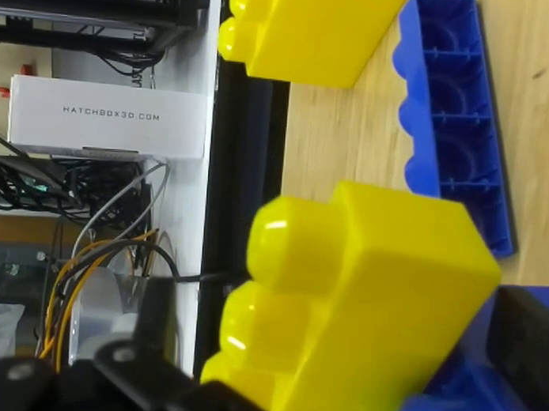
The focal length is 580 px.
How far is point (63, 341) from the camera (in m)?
0.729
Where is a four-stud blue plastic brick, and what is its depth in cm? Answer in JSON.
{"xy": [455, 171], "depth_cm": 27.1}
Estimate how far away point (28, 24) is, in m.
0.980
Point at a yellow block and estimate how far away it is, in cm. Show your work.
Position in the image: (374, 269)
Endpoints: (251, 274), (455, 343)
Span in pixels = √((455 − 251)² + (343 − 274)²) = 215 px
True span ≈ 6.1 cm
Depth = focal length × true span ÷ span in pixels = 580 × 6.1 ÷ 215 = 16.5 cm
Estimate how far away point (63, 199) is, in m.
1.274
